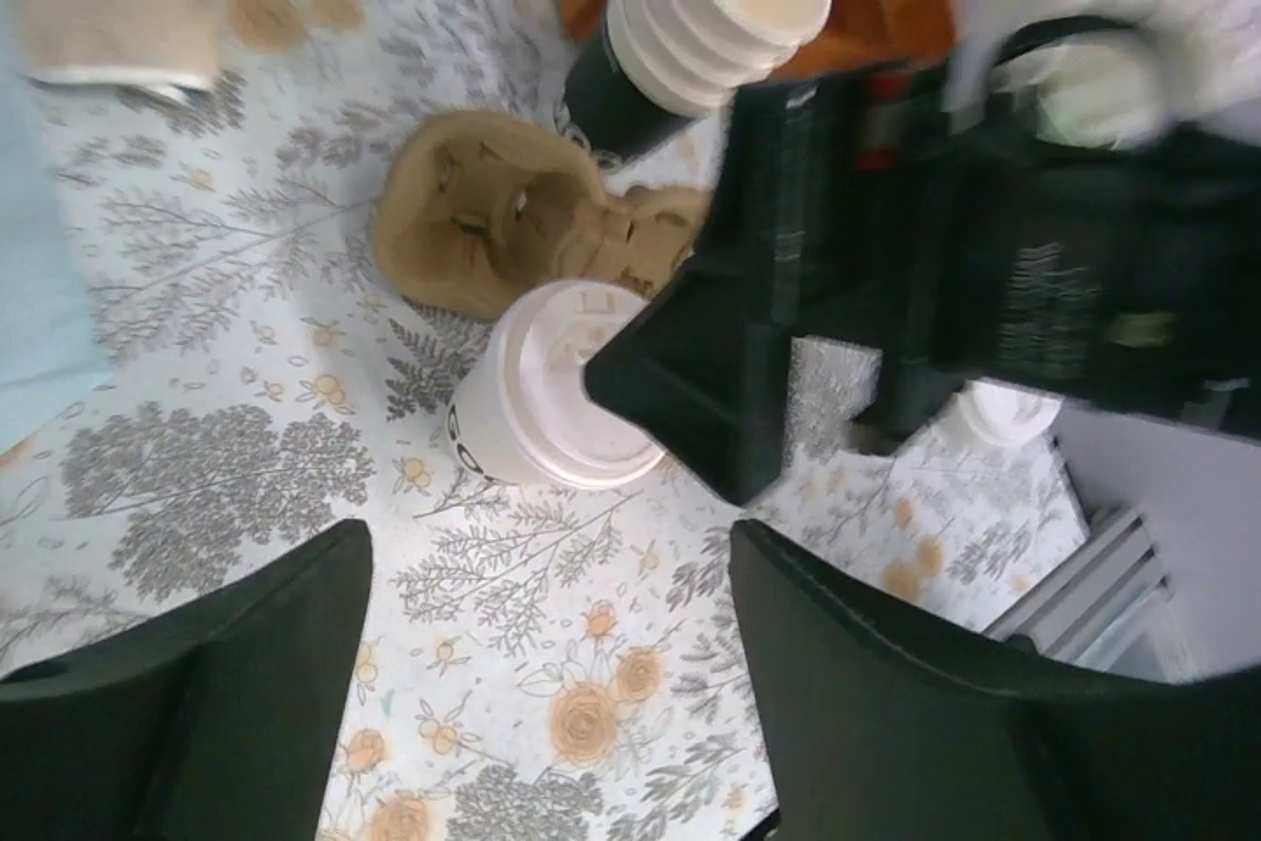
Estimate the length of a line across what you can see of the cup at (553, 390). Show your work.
Physical size ≈ 8.1 cm
Endpoints: (553, 282), (553, 484)
Size in the image = 484 - 282 = 202 px
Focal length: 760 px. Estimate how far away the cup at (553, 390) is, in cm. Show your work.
Distance = focal length * physical size / size in the image = 760 * 8.1 / 202 = 30.5 cm
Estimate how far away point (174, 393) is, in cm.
34.5
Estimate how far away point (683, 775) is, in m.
0.42
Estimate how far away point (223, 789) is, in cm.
8.4
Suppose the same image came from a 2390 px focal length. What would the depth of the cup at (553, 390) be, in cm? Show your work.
Distance = focal length * physical size / size in the image = 2390 * 8.1 / 202 = 95.8 cm
